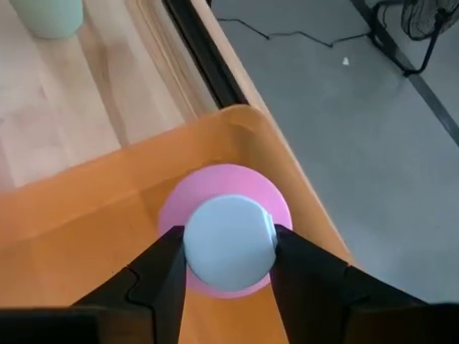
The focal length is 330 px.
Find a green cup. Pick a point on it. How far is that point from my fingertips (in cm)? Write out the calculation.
Where the fingertips would meet: at (231, 236), depth ≈ 10.9 cm
Green cup: at (49, 16), depth ≈ 27.8 cm
Forward = object depth - fingertip depth = 27.8 - 10.9 = 16.9 cm
Right of the fingertips ≈ -14.0 cm
Down from the fingertips ≈ -16.0 cm
Straight-line distance = √(forward² + right² + down²) = √(16.9² + (-14.0)² + (-16.0)²) = 27.2 cm
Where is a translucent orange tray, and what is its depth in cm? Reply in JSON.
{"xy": [27, 249], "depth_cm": 23.6}
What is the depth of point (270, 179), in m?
0.25
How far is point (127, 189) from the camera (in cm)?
25.2
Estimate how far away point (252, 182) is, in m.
0.12
